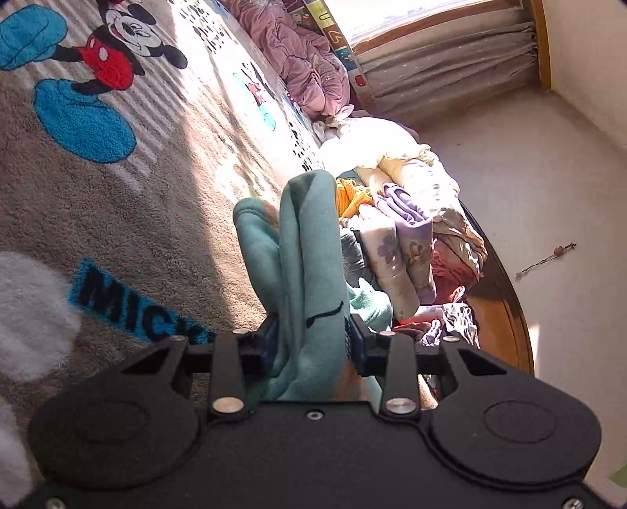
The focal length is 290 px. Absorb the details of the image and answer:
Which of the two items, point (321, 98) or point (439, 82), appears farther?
point (439, 82)

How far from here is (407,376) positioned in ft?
0.231

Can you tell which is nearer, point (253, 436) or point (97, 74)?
point (253, 436)

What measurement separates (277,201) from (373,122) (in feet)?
3.452

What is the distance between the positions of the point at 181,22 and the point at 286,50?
93.3 centimetres

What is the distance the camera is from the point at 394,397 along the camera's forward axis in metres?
0.062

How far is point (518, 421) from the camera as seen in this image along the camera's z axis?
0.046 m

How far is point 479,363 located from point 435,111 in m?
2.161

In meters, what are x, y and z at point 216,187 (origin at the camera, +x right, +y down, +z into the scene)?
(-0.118, -0.077, 0.329)

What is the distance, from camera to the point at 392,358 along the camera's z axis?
0.083 metres

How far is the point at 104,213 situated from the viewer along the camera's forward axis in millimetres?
167

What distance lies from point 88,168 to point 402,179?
3.211 feet

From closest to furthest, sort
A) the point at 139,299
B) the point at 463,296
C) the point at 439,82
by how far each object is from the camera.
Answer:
the point at 139,299 < the point at 463,296 < the point at 439,82

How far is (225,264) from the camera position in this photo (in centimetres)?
28.7

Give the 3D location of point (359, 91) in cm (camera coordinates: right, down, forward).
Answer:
(28.8, -103.8, 167.0)

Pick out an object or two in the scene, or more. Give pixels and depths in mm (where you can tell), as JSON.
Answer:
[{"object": "brown cartoon rug", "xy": [117, 203], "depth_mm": 182}, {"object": "teal garment", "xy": [310, 251]}, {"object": "pink quilt", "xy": [298, 66], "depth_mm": 1221}]

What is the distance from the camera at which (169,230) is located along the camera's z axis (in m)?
0.227

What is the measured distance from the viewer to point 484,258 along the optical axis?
41.83 inches
